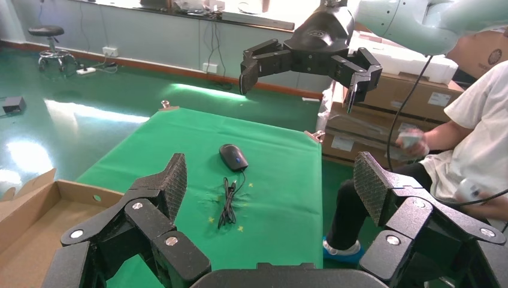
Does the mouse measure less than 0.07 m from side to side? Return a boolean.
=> true
